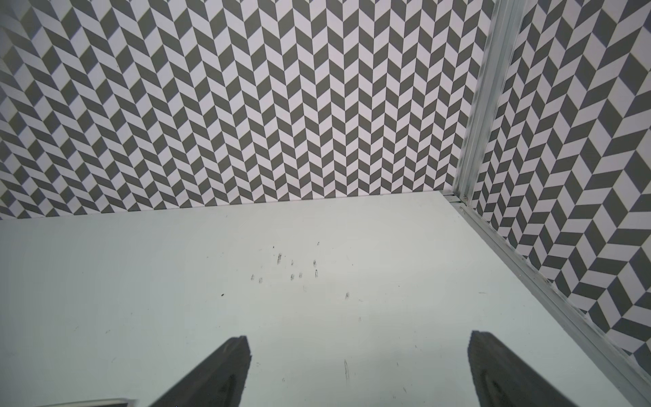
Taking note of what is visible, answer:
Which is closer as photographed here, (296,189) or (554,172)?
(554,172)

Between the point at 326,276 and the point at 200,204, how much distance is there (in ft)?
1.084

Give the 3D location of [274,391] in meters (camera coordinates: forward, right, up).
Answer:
(0.186, -0.047, -0.140)

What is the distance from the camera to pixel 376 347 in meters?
0.215

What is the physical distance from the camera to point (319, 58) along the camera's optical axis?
38.1cm

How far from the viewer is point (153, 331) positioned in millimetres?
233

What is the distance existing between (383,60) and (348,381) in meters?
0.428

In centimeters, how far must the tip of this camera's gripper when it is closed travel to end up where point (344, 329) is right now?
15.0

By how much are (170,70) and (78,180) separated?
10.78 inches

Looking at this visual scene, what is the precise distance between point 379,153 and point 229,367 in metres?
0.433

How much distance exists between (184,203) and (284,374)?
0.402 meters

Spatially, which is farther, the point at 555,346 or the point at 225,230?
the point at 225,230

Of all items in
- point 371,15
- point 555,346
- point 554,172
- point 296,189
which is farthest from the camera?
point 296,189

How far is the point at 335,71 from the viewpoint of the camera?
0.391 metres

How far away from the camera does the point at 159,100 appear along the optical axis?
383 millimetres

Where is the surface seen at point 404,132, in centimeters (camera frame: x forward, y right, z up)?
(45.1, 14.3, 14.0)

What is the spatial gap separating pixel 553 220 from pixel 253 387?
0.425 meters

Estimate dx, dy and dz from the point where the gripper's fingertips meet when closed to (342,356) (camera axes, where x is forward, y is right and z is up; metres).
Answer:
(0.114, 0.004, -0.076)

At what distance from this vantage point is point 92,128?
39.0cm

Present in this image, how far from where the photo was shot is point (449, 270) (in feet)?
0.984

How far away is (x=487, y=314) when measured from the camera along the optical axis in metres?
0.244

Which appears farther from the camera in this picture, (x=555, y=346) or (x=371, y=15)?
(x=371, y=15)

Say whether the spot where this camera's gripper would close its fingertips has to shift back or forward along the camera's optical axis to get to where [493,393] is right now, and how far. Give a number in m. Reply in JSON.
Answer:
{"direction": "back", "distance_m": 0.030}

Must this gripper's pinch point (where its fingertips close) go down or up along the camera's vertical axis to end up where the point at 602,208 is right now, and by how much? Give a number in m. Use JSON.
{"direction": "up", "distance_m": 0.051}

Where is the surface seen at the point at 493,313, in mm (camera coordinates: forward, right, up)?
(245, 174, -106)

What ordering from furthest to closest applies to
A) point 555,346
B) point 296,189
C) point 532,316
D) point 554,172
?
1. point 296,189
2. point 554,172
3. point 532,316
4. point 555,346

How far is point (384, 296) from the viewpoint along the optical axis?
0.867 ft
